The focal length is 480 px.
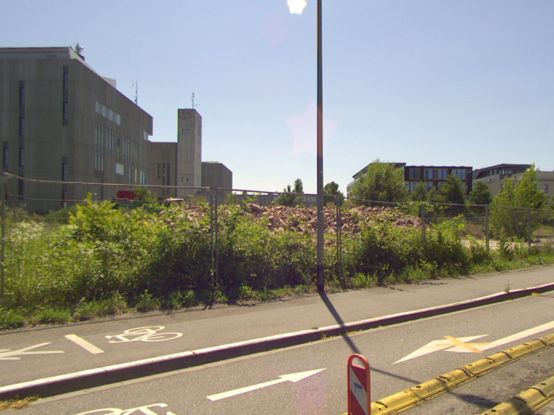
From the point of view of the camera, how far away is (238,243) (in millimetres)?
9432

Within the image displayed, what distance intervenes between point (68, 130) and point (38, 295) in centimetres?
6817

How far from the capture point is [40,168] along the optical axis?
68710mm

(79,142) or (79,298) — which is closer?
(79,298)

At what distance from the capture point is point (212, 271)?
877cm

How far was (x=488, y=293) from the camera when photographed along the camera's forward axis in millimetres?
10112

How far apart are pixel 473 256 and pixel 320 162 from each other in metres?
7.40

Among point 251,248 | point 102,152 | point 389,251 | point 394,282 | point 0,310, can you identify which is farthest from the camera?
point 102,152

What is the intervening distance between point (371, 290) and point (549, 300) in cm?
374

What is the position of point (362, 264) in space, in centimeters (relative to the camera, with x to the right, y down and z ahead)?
(207, 133, 1152)

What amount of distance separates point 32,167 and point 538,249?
223ft

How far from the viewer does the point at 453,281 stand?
38.4ft

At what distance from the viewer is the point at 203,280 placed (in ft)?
28.6

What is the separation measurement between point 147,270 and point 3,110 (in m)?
73.1

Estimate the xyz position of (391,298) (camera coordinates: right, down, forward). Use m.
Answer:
(2.25, 1.72, 9.27)

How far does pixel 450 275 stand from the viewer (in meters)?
12.9

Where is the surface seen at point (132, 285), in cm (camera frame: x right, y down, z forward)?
(-239, 124, 787)

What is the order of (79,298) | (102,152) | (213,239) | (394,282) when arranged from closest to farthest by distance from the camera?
(79,298)
(213,239)
(394,282)
(102,152)

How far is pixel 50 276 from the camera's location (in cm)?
778

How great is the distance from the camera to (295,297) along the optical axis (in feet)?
29.2

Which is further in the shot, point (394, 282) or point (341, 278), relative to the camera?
point (394, 282)

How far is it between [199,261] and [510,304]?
6.12 m

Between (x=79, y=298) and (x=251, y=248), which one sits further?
(x=251, y=248)
